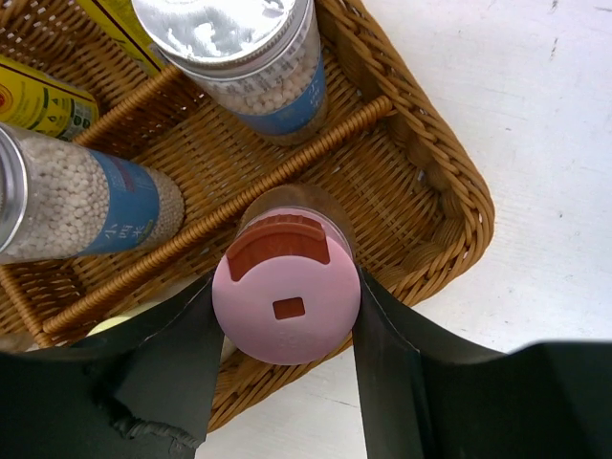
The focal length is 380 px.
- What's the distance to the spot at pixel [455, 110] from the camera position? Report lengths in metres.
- Approx. 0.259 metres
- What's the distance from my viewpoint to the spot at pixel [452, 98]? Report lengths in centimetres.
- Approx. 25.9 centimetres
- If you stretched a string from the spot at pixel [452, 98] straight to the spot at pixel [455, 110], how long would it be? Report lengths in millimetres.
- Approx. 8 millimetres
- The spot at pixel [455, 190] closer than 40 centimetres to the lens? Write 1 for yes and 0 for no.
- 1
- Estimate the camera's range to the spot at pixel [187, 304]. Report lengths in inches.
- Approx. 4.1 inches
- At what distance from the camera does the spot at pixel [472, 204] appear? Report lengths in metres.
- Approx. 0.198 metres
